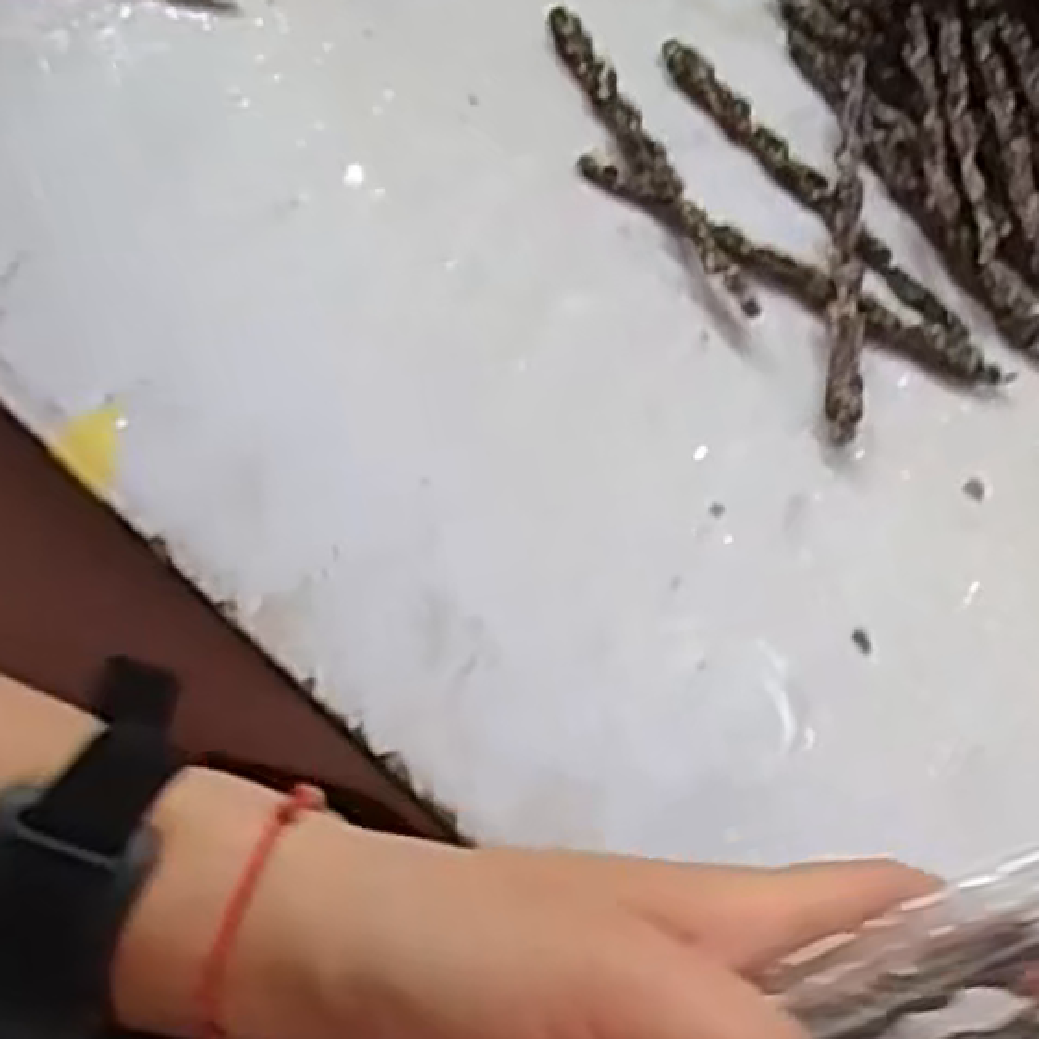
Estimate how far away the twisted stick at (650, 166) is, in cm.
48.8
